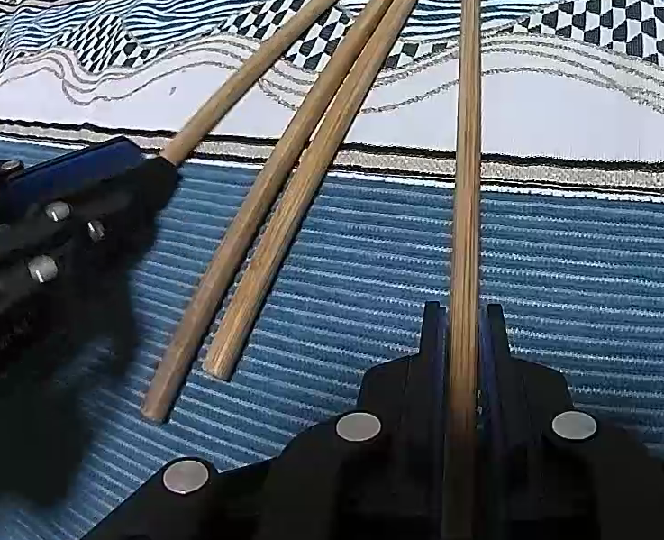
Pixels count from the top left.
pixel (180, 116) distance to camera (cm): 20.0
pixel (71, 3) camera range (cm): 29.0
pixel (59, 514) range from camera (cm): 14.6
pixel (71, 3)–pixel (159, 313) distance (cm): 24.1
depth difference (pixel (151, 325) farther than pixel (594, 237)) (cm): 3.5
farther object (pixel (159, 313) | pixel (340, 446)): pixel (159, 313)
